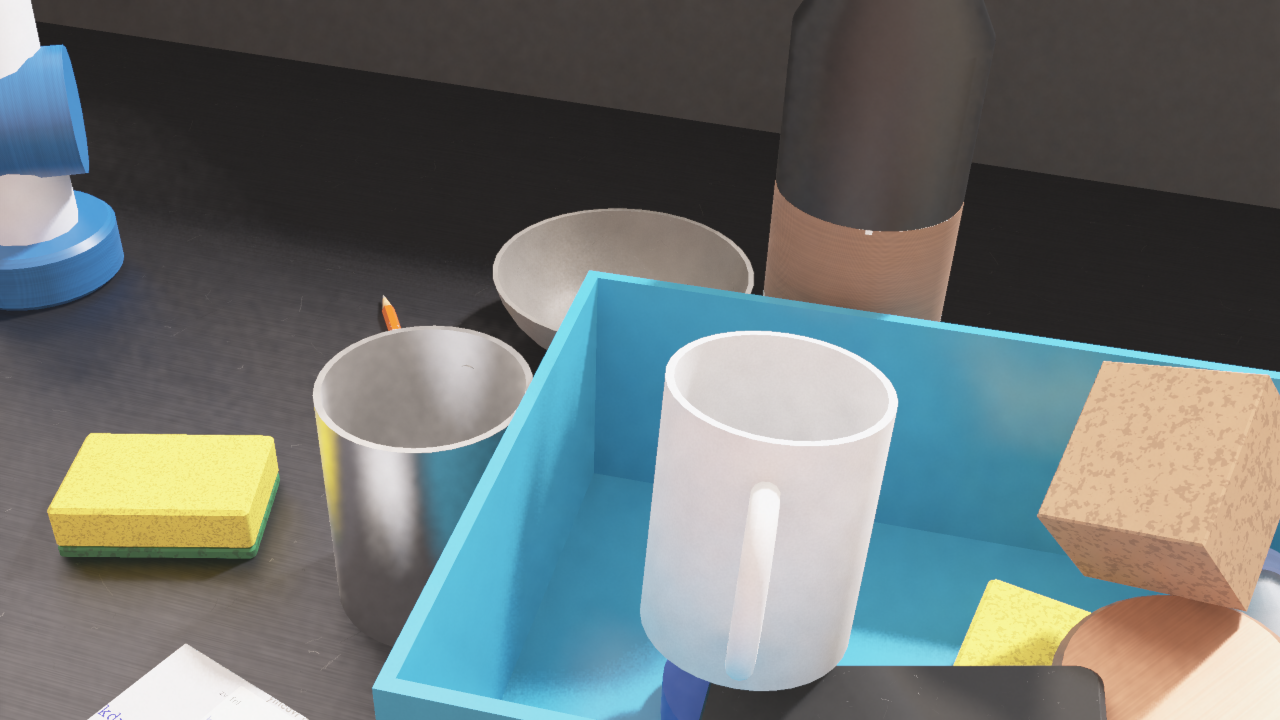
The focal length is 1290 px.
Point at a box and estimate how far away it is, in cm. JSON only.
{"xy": [1171, 481], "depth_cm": 45.1}
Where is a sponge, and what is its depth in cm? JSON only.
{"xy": [166, 496], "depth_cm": 59.7}
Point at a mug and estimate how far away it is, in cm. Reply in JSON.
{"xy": [407, 487], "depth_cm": 51.1}
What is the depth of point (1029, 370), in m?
0.573
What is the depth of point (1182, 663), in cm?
45.1
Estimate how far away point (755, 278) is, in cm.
83.7
